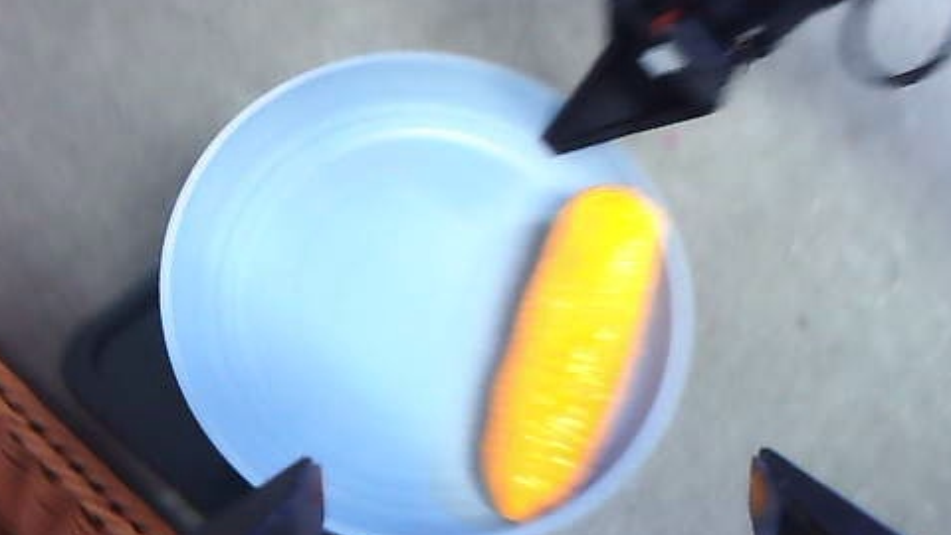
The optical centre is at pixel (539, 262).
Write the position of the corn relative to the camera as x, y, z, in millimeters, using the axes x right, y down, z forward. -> [15, 36, 371]
